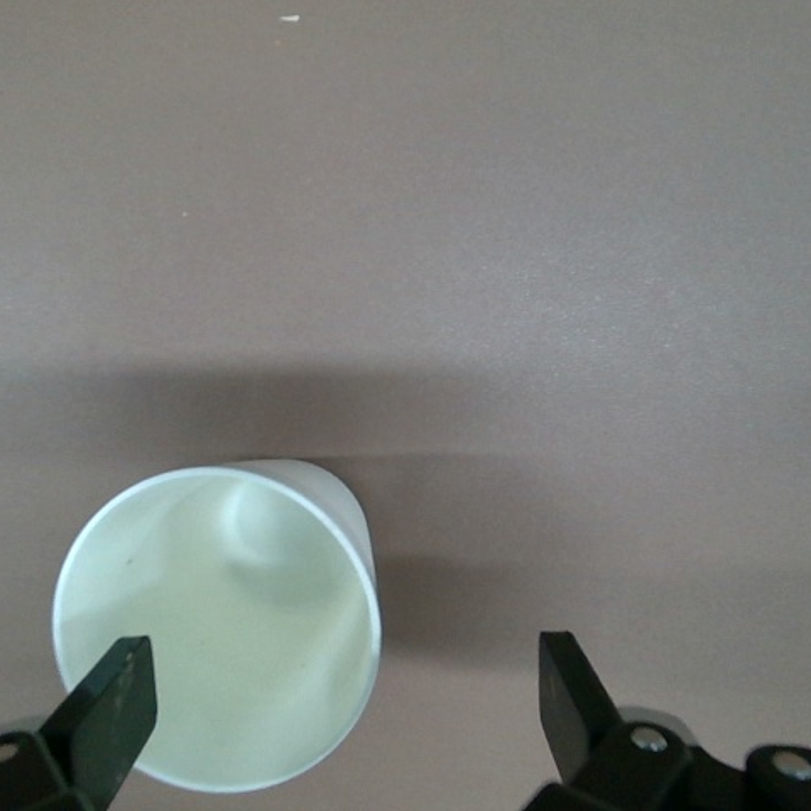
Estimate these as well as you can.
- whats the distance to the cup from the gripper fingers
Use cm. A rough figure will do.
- I'd put it at 7cm.
